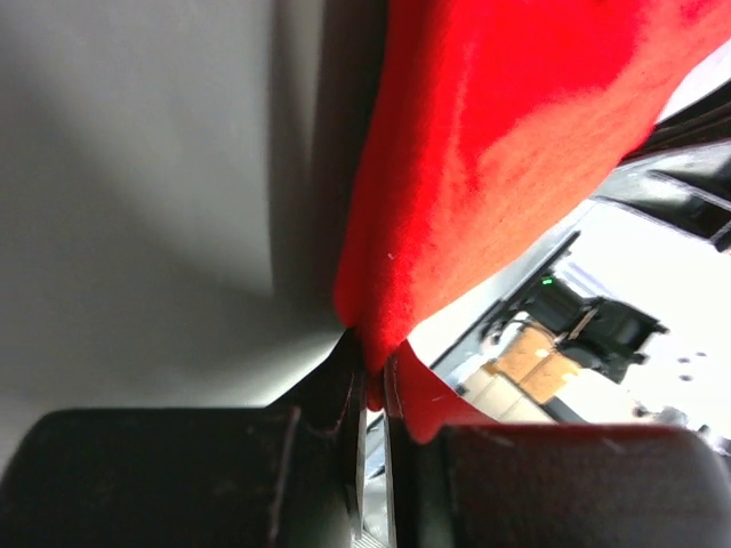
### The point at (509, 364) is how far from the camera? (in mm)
It's 2844 mm away.

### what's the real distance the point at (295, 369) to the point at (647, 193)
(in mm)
Around 209 mm, point to point.

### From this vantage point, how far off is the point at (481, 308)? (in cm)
Looks like 42.3 cm.

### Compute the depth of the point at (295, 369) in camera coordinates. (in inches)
I'd say 5.2 in.

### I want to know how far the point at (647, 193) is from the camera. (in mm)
It's roughly 233 mm from the lens.

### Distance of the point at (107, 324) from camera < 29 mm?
no

